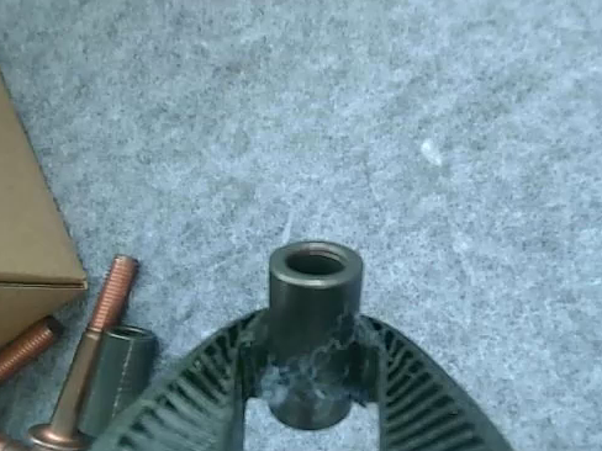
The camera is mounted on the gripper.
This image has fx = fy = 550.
I'm trying to figure out if the short sleeve located at (x=116, y=380) or the surface at (x=511, y=245) is closer to the camera. Which? Use a full sentence. -> Comparing the short sleeve located at (x=116, y=380) with the surface at (x=511, y=245), the nearer to the camera is the surface at (x=511, y=245).
What's the camera's distance to the black sleeve located at (x=315, y=297)? Use a full sentence. -> The depth of the black sleeve located at (x=315, y=297) is 102 millimeters.
i need the depth for the surface at (x=492, y=317)
Use a full sentence. -> The surface at (x=492, y=317) sits 161 millimeters from the camera.
What's the 3D distance the surface at (x=490, y=274) to the short sleeve located at (x=116, y=380)? Use a full sentence. -> The actual distance between the surface at (x=490, y=274) and the short sleeve located at (x=116, y=380) is close to 126 millimeters.
is the surface at (x=490, y=274) further away than 80 millimeters from cam
(yes/no) -> yes
closer one? the surface at (x=194, y=16) / the surface at (x=276, y=431)
Use a full sentence. -> Between the surface at (x=194, y=16) and the surface at (x=276, y=431), the one closer to the camera is the surface at (x=276, y=431).
I want to know how far the black sleeve located at (x=315, y=297) is from the surface at (x=276, y=431). Use a full sentence. -> The distance of the black sleeve located at (x=315, y=297) from the surface at (x=276, y=431) is about 96 millimeters.
